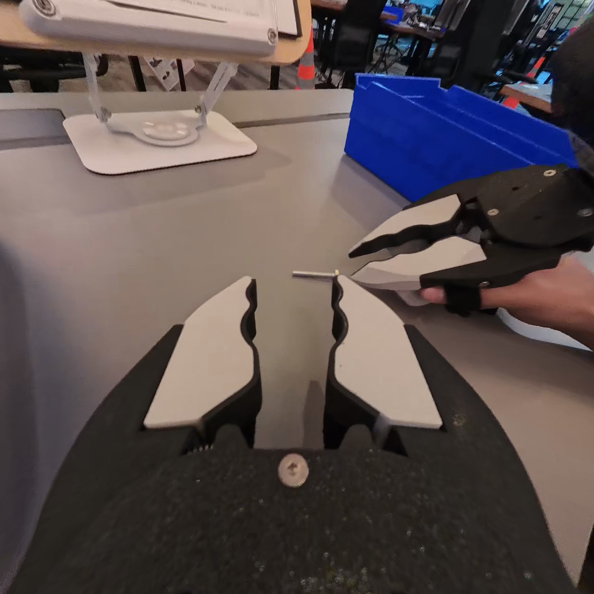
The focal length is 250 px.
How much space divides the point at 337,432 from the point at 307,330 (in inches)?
3.01

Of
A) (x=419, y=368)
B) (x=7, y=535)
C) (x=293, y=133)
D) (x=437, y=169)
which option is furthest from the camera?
(x=293, y=133)

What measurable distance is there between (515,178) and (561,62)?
0.258 feet

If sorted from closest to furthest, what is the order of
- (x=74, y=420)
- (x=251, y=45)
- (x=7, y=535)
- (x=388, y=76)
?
(x=7, y=535) → (x=74, y=420) → (x=251, y=45) → (x=388, y=76)

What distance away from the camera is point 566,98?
113 millimetres

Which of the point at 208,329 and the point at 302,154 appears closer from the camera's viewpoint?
the point at 208,329

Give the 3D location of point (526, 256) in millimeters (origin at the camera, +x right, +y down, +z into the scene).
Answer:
(138, -25, 150)

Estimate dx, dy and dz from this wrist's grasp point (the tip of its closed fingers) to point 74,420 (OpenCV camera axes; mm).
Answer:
(-128, 81, 1)

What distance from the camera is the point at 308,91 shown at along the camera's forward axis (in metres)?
0.633

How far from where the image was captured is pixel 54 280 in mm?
196

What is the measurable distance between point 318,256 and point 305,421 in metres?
0.161

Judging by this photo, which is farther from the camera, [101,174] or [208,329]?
[101,174]

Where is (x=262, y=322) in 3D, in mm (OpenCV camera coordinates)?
(-28, 21, 204)

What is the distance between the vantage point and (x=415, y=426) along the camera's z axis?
60 mm

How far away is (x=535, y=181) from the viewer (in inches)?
6.48

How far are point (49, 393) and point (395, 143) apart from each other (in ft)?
1.450

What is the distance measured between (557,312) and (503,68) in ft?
18.659

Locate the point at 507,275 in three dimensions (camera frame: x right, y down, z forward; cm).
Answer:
(12.7, -1.3, 15.0)

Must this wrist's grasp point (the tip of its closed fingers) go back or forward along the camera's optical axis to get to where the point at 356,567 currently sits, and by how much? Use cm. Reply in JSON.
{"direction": "back", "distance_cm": 10.5}

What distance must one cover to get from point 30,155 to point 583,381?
0.612 m

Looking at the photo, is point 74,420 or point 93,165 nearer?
point 74,420

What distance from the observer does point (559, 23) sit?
4.110 metres

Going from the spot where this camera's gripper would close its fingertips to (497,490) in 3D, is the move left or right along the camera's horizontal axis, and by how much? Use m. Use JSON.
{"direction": "right", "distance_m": 0.041}

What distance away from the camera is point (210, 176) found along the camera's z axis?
1.058ft

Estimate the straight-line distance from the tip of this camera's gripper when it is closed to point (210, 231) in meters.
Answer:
0.158

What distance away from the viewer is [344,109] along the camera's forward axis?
585 millimetres

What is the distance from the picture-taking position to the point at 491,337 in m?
0.234
